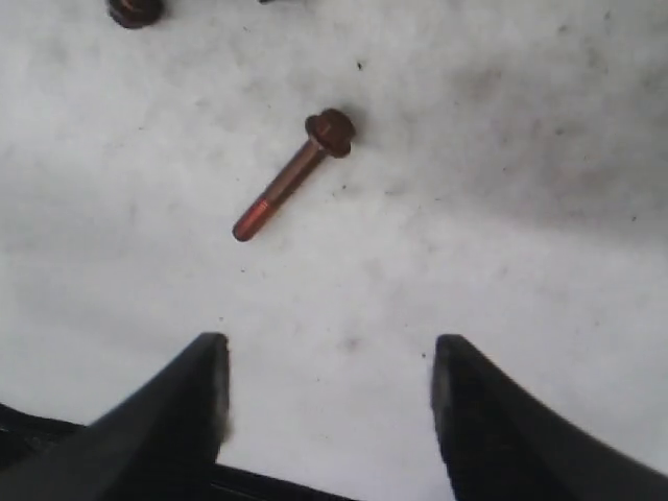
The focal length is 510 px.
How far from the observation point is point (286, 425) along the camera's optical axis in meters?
0.283

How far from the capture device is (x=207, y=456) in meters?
0.101

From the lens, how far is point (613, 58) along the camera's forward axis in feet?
0.541

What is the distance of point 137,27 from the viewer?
18.7cm

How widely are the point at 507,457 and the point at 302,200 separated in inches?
5.83

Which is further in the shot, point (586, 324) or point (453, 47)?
point (586, 324)

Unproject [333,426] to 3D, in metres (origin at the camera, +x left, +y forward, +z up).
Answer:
(0.001, 0.275, -0.106)

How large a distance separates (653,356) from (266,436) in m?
0.198

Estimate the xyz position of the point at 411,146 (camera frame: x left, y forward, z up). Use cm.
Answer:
(-2.9, 19.2, 3.1)

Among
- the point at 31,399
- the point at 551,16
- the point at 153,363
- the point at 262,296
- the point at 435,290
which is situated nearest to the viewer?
the point at 551,16

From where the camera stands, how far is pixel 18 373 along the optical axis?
0.311 meters

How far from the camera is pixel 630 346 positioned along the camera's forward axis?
0.696 feet

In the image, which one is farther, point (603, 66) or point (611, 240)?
point (611, 240)

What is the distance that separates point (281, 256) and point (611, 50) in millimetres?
146

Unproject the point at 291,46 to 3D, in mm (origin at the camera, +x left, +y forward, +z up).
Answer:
(15, 185, 65)

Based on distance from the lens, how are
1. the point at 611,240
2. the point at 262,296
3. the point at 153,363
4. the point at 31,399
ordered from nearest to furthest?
the point at 611,240 → the point at 262,296 → the point at 153,363 → the point at 31,399

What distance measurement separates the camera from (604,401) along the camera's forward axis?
22.8 cm

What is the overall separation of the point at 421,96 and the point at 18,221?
203 mm

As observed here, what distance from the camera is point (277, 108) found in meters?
0.197

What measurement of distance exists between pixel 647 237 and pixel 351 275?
0.376ft

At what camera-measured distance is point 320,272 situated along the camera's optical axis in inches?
8.98

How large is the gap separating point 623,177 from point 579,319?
63 mm

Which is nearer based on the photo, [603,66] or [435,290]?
[603,66]
